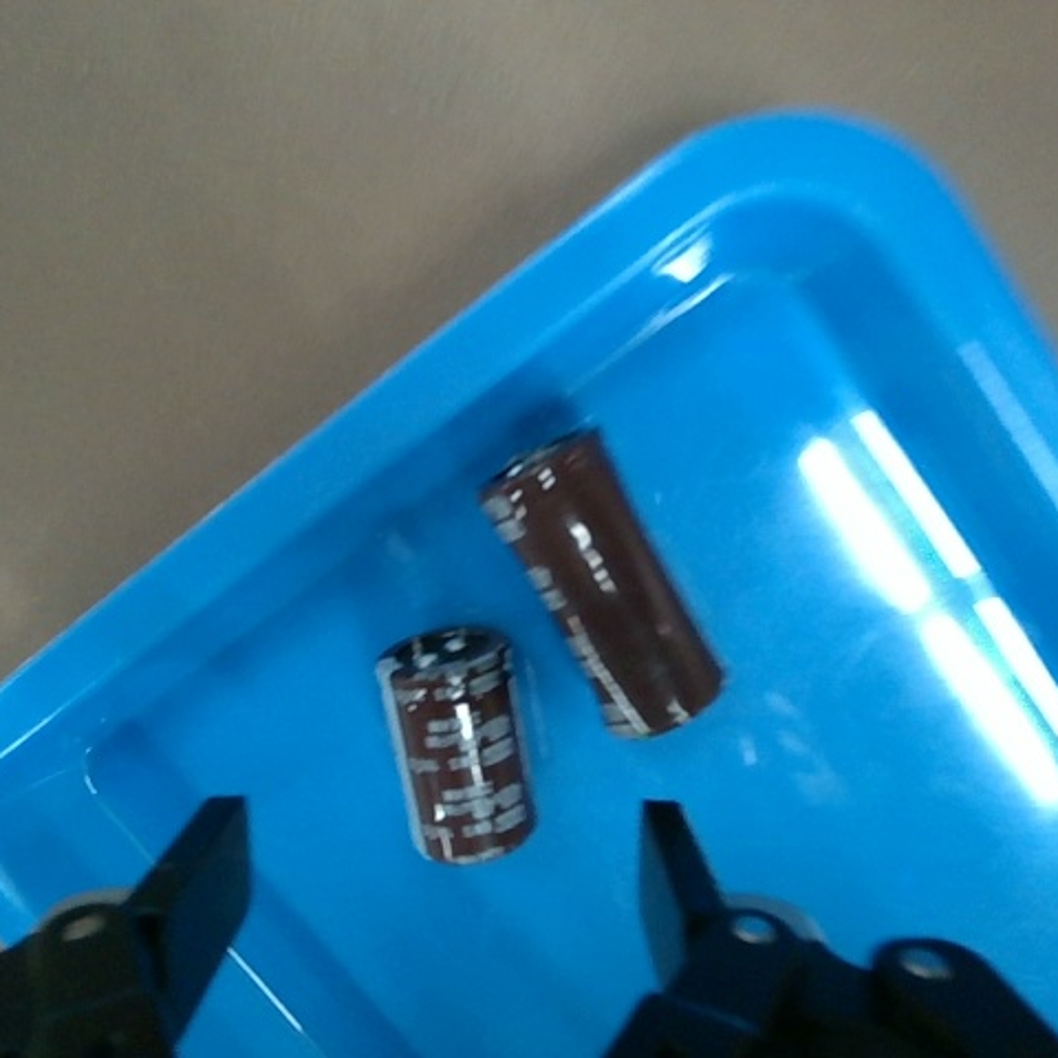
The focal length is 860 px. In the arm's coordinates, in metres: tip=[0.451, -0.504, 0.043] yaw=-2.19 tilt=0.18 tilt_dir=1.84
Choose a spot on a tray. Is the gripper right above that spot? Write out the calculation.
Tray: pixel (338, 441)
Going straight down, the gripper lands at: (457, 811)
Offset right in the picture ≈ -0.020 m
Offset up in the picture ≈ 0.079 m
Picture right, in the arm's axes = (cos(yaw), sin(yaw)) = (cos(-2.19), sin(-2.19)) = (-0.580, -0.814)
Picture up, in the arm's axes = (-sin(yaw), cos(yaw)) = (0.814, -0.580)
Move = offset right · picture right + offset up · picture up = -0.020 · (-0.580, -0.814) + 0.079 · (0.814, -0.580) = (0.076, -0.030) m
Target = tip + move = (0.451, -0.504) + (0.076, -0.030) = (0.527, -0.534) m
Distance to move = √(0.076² + (-0.030)²) = 0.082 m
Lined up (within 0.02 m)? 0.082 ≥ 0.02, so no
